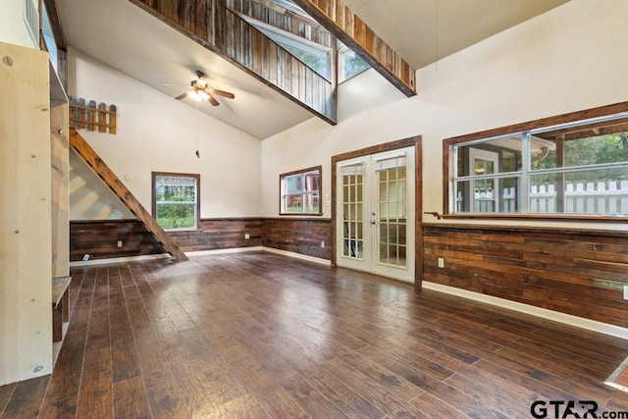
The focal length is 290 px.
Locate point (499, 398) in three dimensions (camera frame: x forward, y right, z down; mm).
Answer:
(1667, 1058, 1077)

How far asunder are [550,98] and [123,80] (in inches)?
290

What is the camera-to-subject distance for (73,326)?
271 centimetres

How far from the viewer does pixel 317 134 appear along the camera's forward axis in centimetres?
608

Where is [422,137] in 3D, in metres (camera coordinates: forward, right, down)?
(4.07, 1.51, -1.00)

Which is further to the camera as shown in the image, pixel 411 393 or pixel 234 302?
pixel 234 302

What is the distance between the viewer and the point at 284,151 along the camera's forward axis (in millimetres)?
7098

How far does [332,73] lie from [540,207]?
13.6 feet

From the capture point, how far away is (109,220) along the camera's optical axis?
598 cm

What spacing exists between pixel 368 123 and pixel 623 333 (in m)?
3.88

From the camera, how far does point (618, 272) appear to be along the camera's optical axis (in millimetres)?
2504

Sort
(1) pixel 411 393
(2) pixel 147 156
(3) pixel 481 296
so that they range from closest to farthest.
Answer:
(1) pixel 411 393 → (3) pixel 481 296 → (2) pixel 147 156

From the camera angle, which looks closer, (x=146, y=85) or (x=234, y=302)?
(x=234, y=302)

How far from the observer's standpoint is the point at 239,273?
16.4 feet

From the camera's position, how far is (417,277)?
412 cm

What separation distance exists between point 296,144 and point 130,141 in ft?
11.6

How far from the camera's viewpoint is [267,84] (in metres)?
4.92

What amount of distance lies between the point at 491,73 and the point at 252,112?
4740 millimetres

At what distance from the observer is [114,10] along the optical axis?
4.53 meters

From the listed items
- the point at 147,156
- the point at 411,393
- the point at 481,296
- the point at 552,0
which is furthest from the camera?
the point at 147,156

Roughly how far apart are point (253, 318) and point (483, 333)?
2106mm

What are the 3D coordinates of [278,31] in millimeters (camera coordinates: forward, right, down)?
(5293, -647, -3208)

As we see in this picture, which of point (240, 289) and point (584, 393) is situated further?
point (240, 289)
